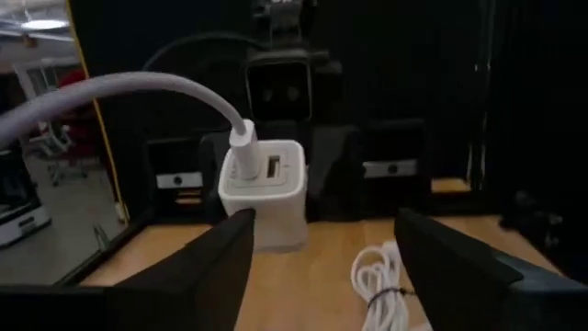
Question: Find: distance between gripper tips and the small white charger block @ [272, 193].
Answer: The gap between the jaw tips and the small white charger block @ [272, 193] is about 0.021 m.

